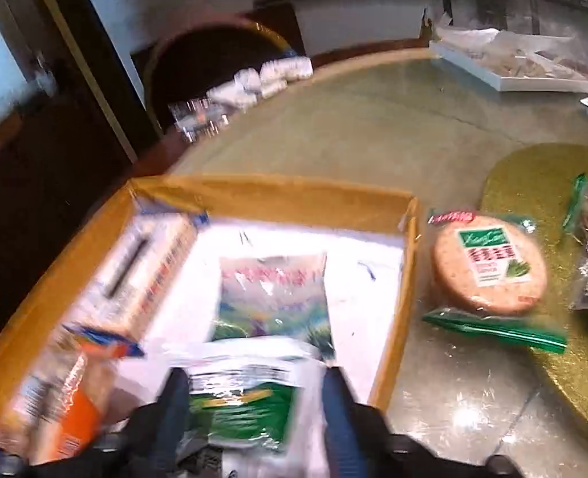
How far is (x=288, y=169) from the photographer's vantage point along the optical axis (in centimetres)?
36.7

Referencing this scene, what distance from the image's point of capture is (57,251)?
937mm

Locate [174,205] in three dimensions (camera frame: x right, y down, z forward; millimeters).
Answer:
(-96, -29, 273)

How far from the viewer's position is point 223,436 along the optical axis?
12.5 centimetres

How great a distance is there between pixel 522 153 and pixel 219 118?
41.8 centimetres

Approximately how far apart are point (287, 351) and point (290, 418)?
1.34 inches

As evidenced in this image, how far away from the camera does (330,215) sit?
9.04 inches

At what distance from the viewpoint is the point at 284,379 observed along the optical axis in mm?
143

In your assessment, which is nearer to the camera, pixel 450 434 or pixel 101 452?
pixel 101 452

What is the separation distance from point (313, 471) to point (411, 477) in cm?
8.7

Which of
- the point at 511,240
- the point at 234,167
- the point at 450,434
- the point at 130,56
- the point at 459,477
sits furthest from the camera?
the point at 130,56

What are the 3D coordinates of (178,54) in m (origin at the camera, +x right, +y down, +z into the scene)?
(-0.489, -0.856, 1.375)

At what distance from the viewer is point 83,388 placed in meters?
0.125

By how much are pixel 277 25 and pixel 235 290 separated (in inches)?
55.75

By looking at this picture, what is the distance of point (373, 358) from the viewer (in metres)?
0.168

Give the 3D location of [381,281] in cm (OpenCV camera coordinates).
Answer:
(5.2, 2.4, 20.2)

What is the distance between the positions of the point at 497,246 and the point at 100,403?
22.7 centimetres

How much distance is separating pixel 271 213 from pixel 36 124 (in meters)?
1.083

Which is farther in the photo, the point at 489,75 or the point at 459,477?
the point at 489,75

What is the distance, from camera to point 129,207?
0.274 metres

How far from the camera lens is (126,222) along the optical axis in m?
0.271

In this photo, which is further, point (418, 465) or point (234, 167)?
point (234, 167)

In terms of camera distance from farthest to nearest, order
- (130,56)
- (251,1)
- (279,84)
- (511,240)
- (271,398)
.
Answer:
(130,56) > (251,1) > (279,84) > (511,240) > (271,398)
